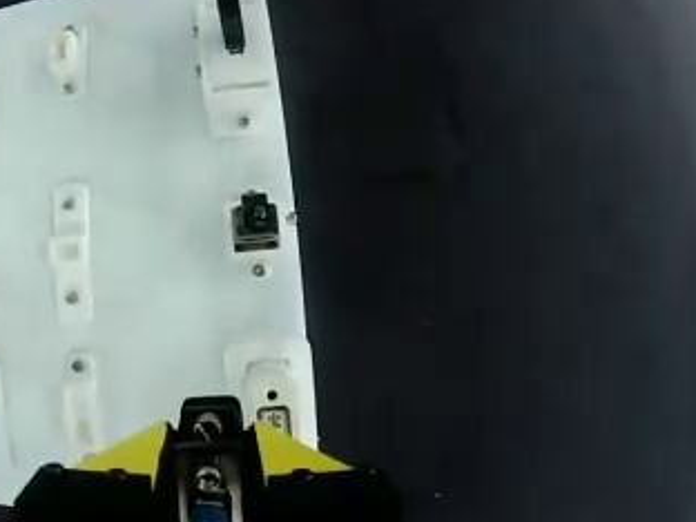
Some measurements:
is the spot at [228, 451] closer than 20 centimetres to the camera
Yes.

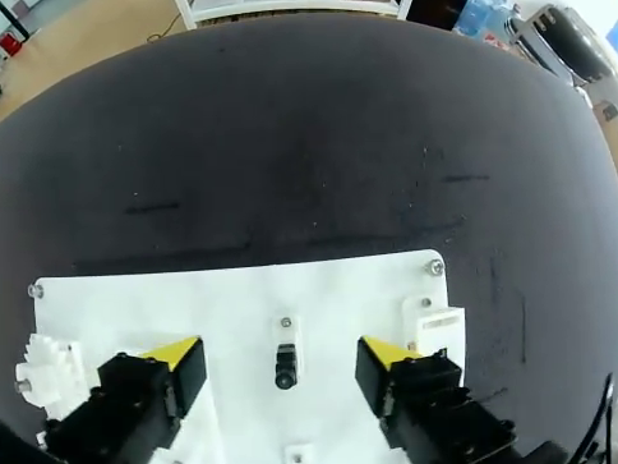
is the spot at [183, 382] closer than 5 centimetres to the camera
No.

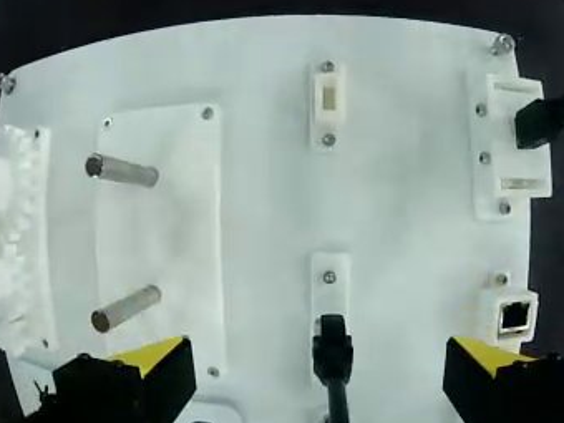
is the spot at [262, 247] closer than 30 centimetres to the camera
Yes.

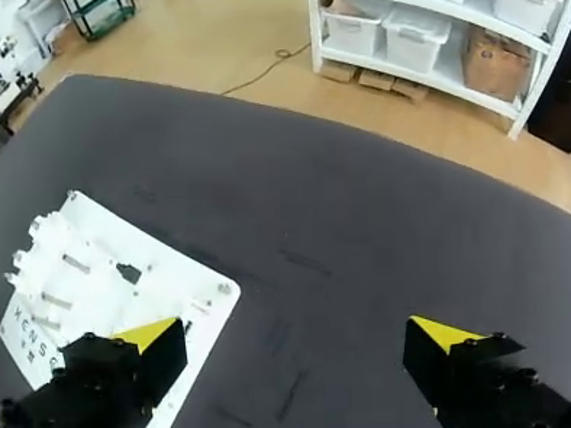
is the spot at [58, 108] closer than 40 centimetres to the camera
No.

